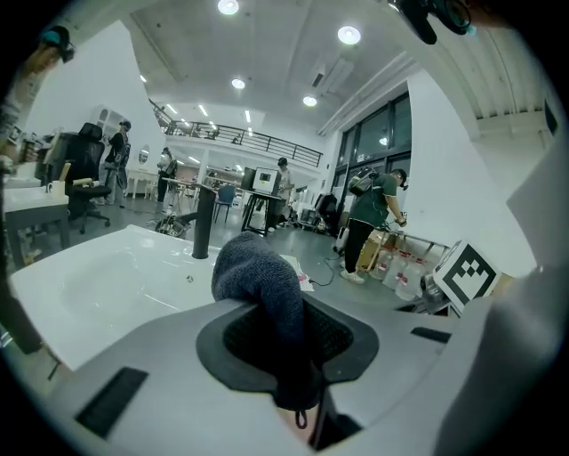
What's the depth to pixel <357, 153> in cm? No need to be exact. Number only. 380
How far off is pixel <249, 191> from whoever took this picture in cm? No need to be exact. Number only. 234
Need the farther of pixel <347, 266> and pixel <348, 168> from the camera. pixel <348, 168>
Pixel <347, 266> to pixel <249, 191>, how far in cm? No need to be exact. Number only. 198
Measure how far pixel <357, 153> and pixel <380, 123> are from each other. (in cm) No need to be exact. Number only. 120
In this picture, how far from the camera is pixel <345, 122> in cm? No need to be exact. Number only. 389
